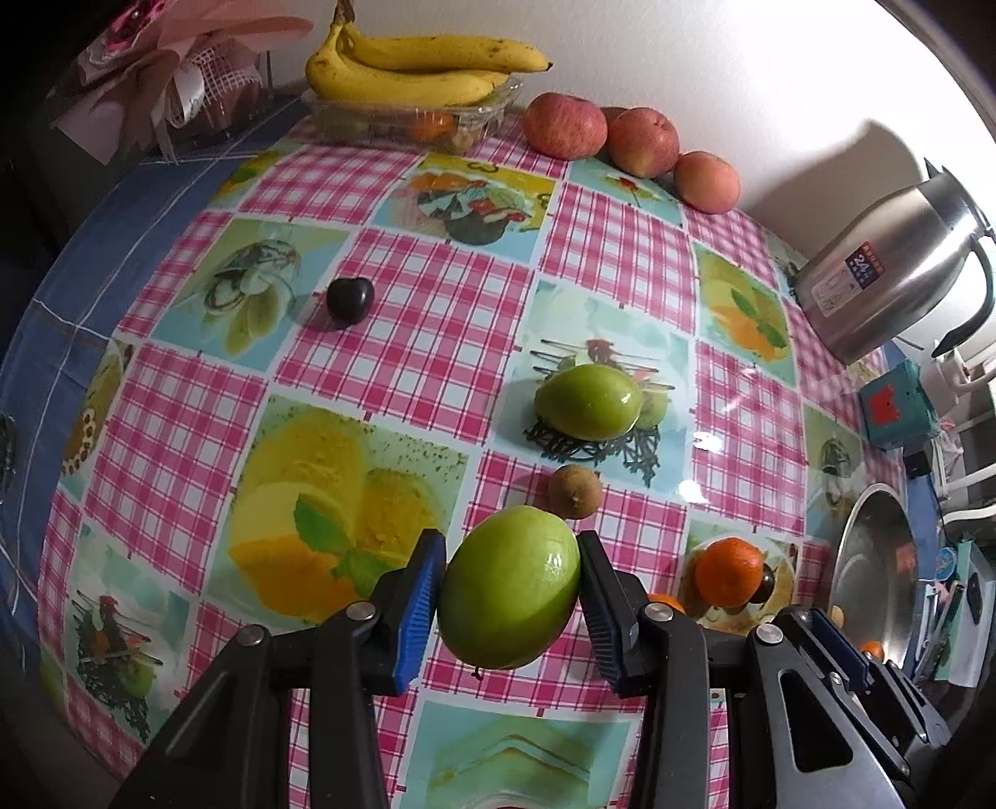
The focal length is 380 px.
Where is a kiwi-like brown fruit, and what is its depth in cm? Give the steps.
Location: (574, 492)
Edge pixels: (545, 490), (602, 495)
Apparent size = sqrt((602 - 545)^2 + (495 - 490)^2) = 57 px
Real size: about 2.7 cm
Distance from the camera = focal length * real size / apparent size = 380 * 2.7 / 57 = 18.0 cm
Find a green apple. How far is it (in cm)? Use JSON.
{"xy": [509, 585], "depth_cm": 8.7}
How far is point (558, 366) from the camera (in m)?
0.214
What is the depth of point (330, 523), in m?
0.166
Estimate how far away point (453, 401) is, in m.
0.196
